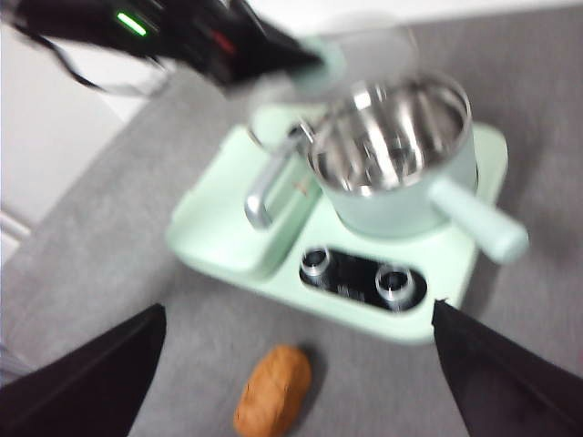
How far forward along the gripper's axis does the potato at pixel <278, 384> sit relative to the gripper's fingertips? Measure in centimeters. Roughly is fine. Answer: Something like 20 cm.
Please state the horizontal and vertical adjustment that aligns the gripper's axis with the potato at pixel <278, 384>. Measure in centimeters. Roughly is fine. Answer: Go 2 cm to the left and 21 cm down.
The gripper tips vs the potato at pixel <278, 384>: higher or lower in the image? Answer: In the image, the gripper tips appear higher than the potato at pixel <278, 384>.
